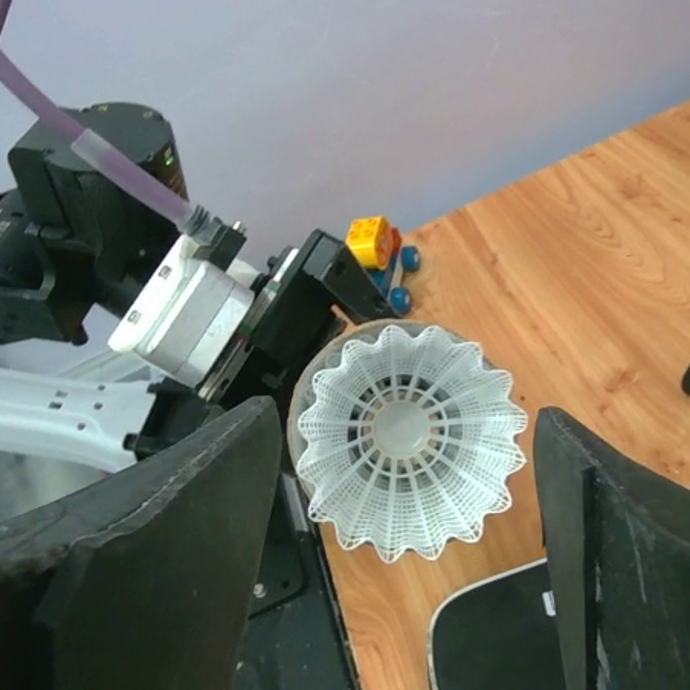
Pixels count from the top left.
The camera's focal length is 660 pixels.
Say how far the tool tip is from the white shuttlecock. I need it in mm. 58 mm.
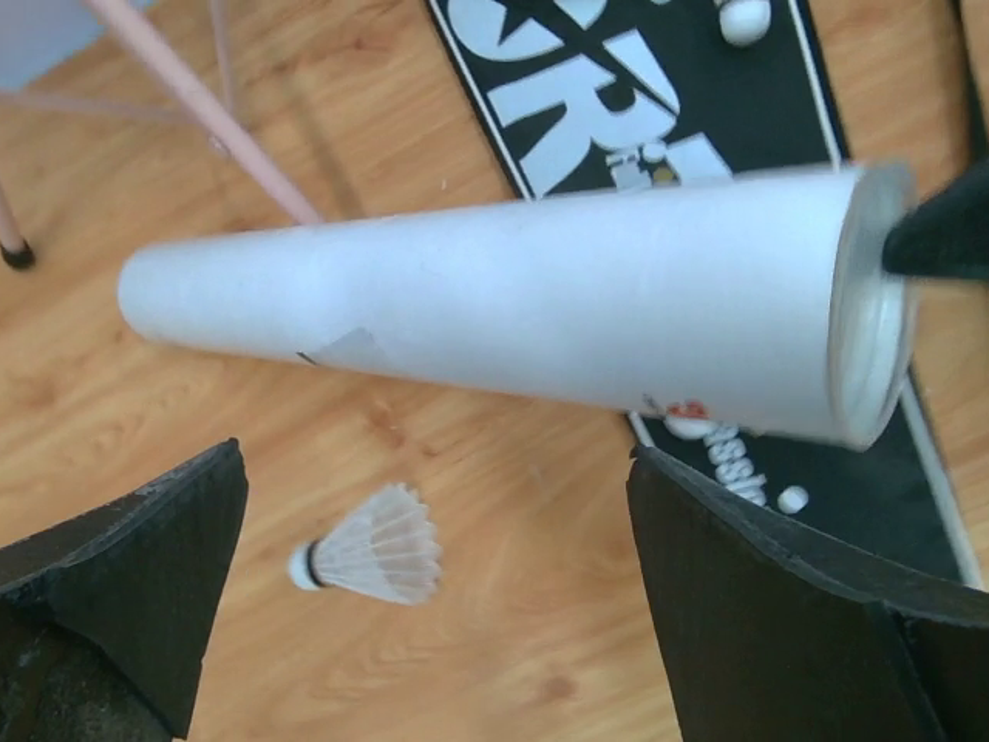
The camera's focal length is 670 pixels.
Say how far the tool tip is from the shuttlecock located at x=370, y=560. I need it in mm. 198 mm.
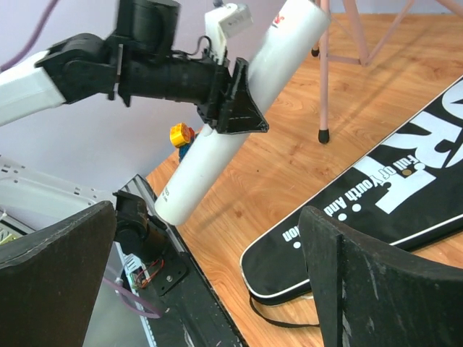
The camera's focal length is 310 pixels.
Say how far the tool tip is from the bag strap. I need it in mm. 330 mm.
